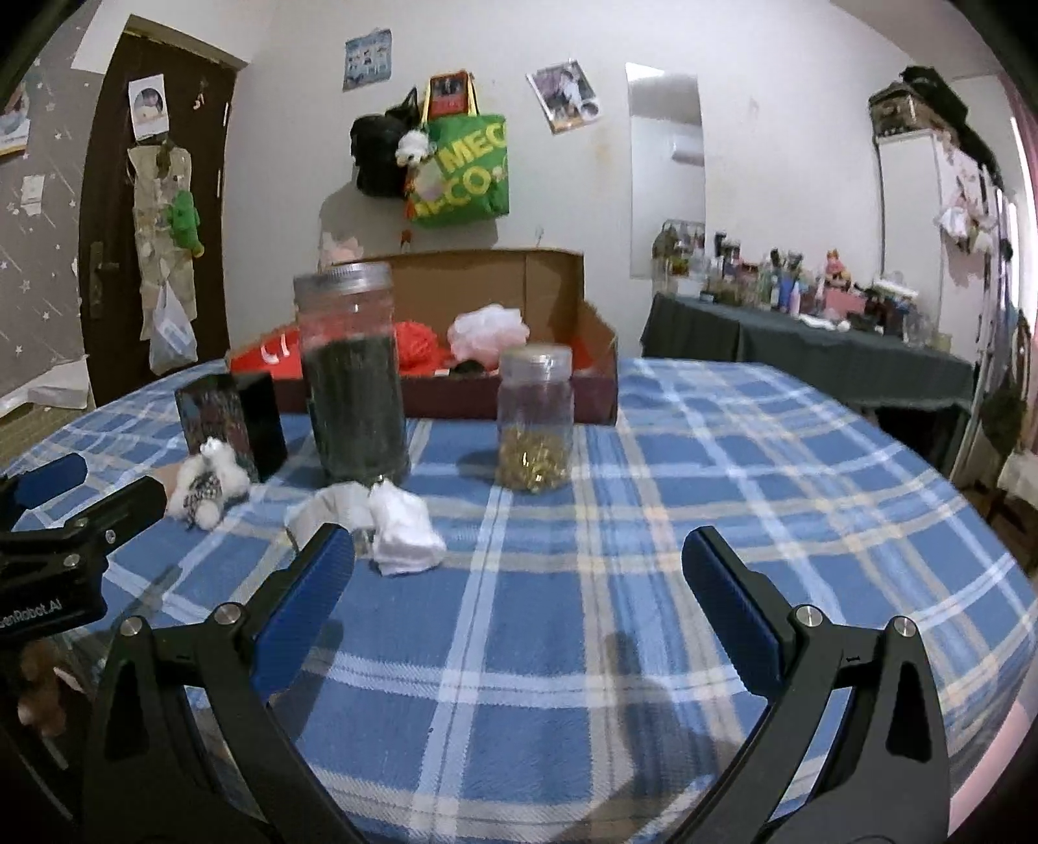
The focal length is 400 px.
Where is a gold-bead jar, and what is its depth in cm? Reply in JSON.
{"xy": [535, 397], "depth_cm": 21.0}
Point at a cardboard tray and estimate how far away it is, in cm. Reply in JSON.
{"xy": [542, 282], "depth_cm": 52.2}
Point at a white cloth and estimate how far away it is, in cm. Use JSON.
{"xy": [409, 546], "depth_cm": 15.8}
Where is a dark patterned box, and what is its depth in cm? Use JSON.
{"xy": [232, 408], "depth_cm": 20.4}
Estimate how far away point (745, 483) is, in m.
0.221
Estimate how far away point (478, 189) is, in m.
1.106
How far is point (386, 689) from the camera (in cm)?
10.5
